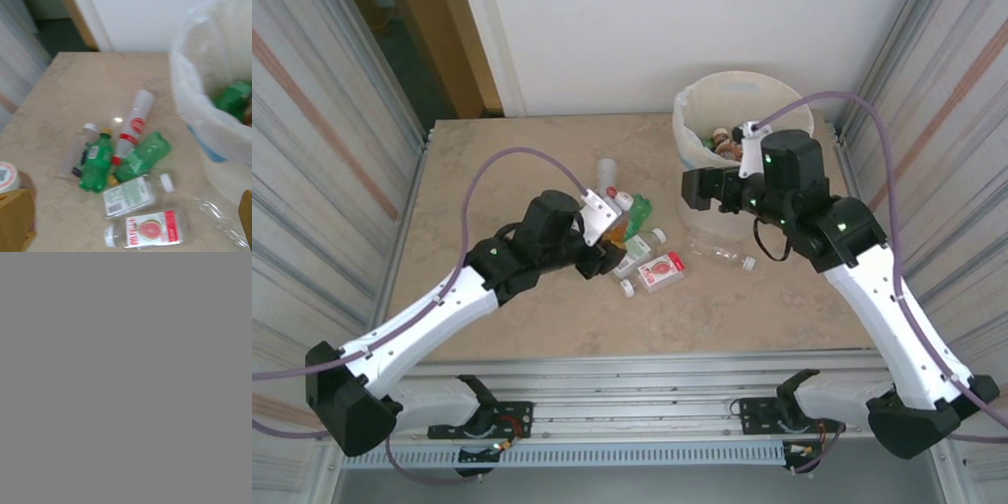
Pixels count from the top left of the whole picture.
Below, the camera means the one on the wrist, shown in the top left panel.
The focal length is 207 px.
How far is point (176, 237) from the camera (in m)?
0.357
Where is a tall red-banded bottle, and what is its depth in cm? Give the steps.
Pixel: (133, 126)
Edge pixels: (119, 164), (147, 91)
Apparent span = sqrt((147 - 119)^2 + (164 - 91)^2) = 78 px
Actual span: about 20.3 cm
Depth = focal length * actual span / apparent span = 207 * 20.3 / 78 = 53.9 cm
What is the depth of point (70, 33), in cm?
250.6
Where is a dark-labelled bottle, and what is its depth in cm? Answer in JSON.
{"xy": [75, 152], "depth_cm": 49.8}
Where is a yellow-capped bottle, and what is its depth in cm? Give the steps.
Pixel: (97, 163)
Edge pixels: (90, 190), (106, 132)
Apparent span = sqrt((106 - 90)^2 + (190 - 132)^2) = 60 px
Actual span: about 14.7 cm
Depth = focal length * actual span / apparent span = 207 * 14.7 / 60 = 50.7 cm
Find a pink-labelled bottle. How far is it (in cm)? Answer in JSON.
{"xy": [149, 231], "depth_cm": 37.5}
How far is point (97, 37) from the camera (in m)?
0.782
